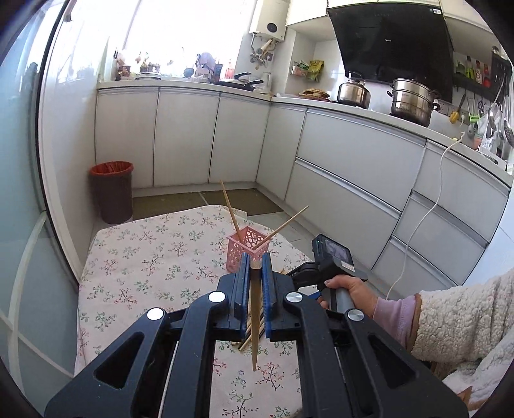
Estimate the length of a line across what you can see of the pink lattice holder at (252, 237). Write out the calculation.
True span ≈ 10.0 cm
Edge pixels: (227, 256), (266, 235)
Span in pixels = sqrt((266 - 227)^2 + (256 - 235)^2) = 44 px
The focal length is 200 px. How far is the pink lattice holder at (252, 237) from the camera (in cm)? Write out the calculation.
Depth = focal length * true span / span in pixels = 200 * 10.0 / 44 = 45.5 cm
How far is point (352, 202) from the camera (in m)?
0.88
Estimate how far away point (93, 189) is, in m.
0.80
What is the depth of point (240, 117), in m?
1.25
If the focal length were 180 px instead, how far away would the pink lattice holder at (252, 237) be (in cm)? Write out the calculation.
Depth = focal length * true span / span in pixels = 180 * 10.0 / 44 = 40.9 cm
